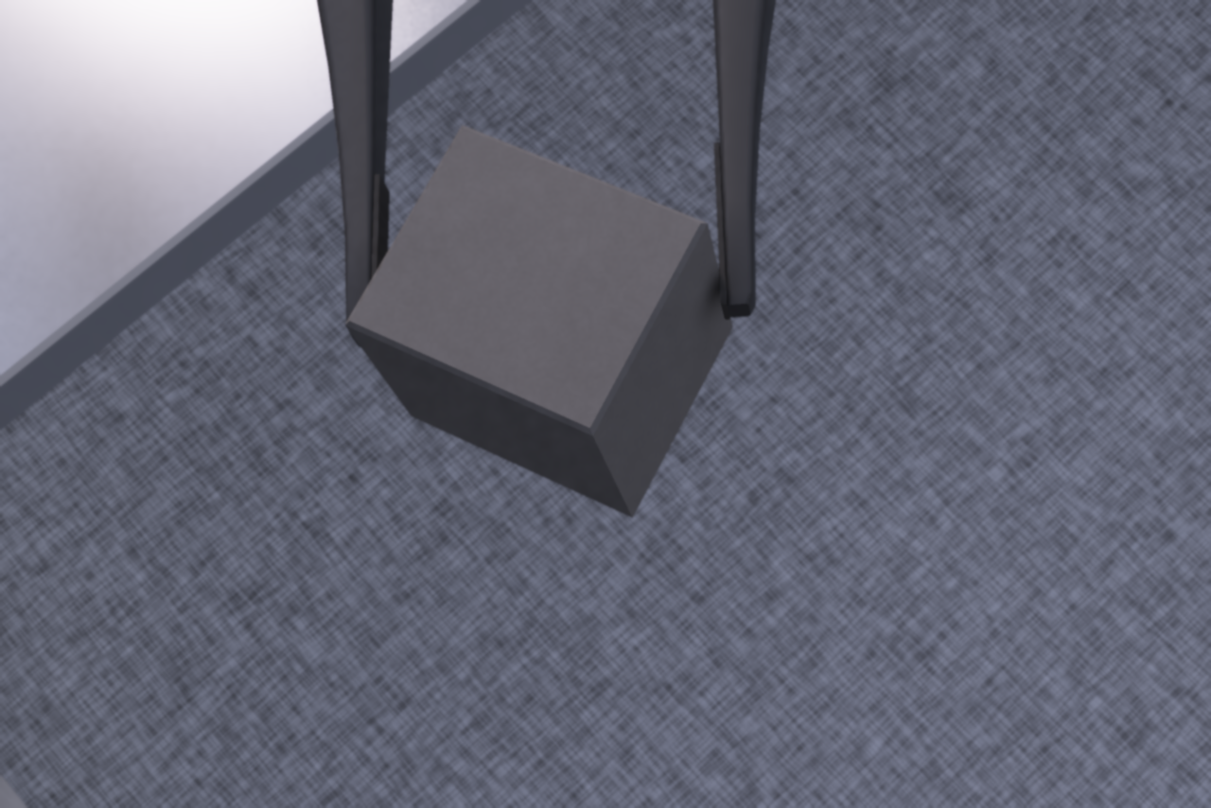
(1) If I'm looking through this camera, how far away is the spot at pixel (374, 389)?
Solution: 127.9 centimetres.
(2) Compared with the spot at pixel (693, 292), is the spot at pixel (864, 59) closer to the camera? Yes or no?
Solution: No.
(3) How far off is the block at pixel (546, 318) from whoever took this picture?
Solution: 26.5 centimetres.
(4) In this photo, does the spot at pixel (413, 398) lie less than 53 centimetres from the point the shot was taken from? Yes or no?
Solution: Yes.
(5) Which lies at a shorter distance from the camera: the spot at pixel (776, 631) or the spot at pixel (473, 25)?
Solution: The spot at pixel (473, 25).
